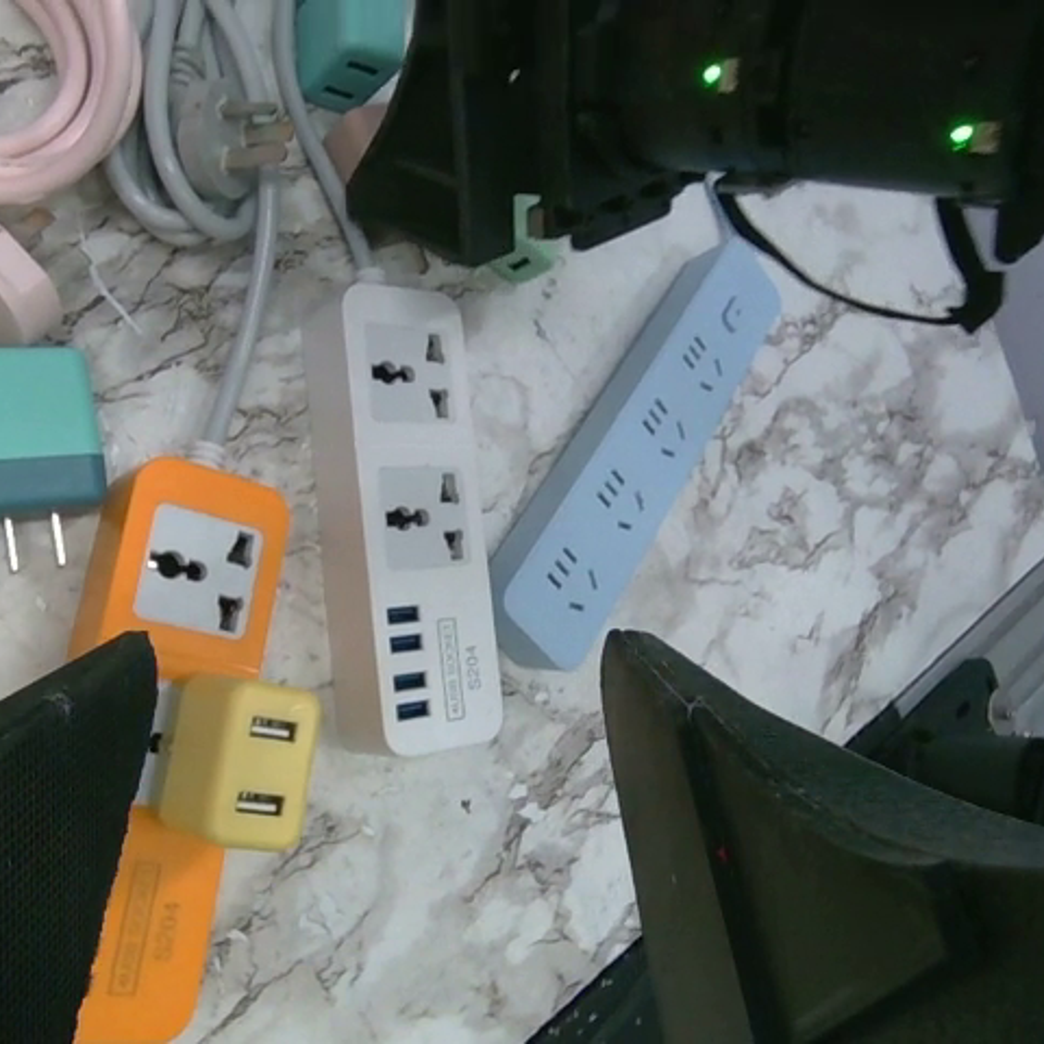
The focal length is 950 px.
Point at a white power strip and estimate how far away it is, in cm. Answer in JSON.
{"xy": [386, 338], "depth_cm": 31.9}
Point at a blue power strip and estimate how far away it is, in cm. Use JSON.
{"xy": [586, 531], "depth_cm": 36.3}
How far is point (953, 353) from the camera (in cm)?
59.2
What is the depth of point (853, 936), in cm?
6.7
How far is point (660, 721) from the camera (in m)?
0.116
